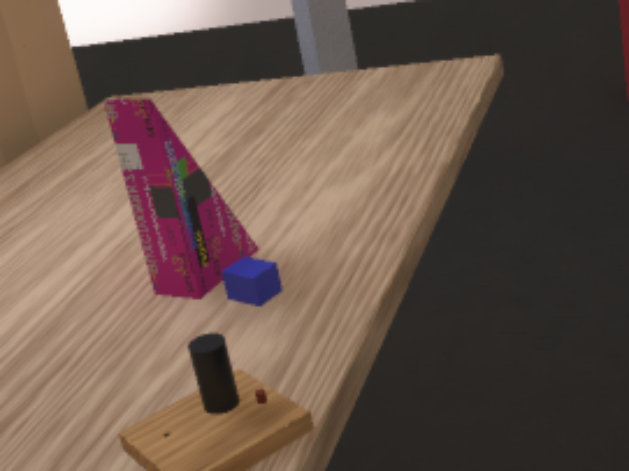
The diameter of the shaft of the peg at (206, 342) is 0.025 m.
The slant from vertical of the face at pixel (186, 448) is 90°.
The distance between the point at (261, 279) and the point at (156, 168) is 0.125 m.
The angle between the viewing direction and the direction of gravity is 67°.
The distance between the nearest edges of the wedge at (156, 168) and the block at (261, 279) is 0.026 m.
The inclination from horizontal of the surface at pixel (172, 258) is 90°.
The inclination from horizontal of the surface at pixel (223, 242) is 90°.
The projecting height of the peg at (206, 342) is 0.046 m.
